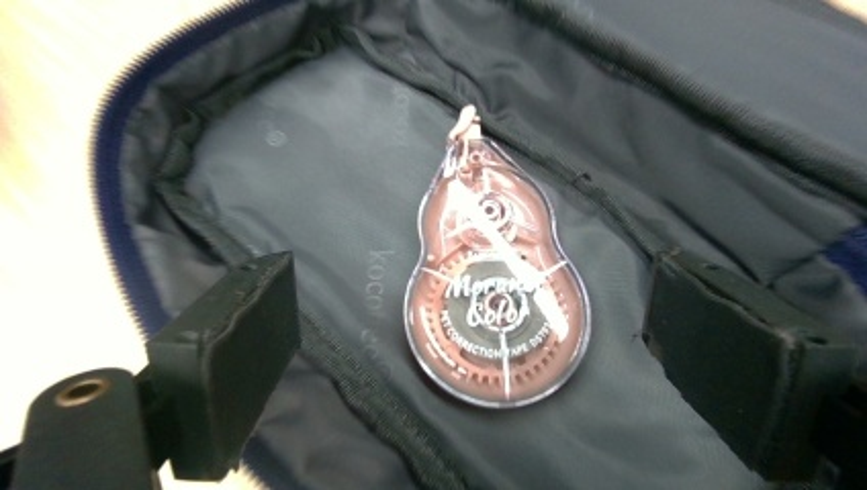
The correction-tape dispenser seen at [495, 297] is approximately 52 mm in width.
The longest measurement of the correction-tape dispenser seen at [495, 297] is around 78 mm.
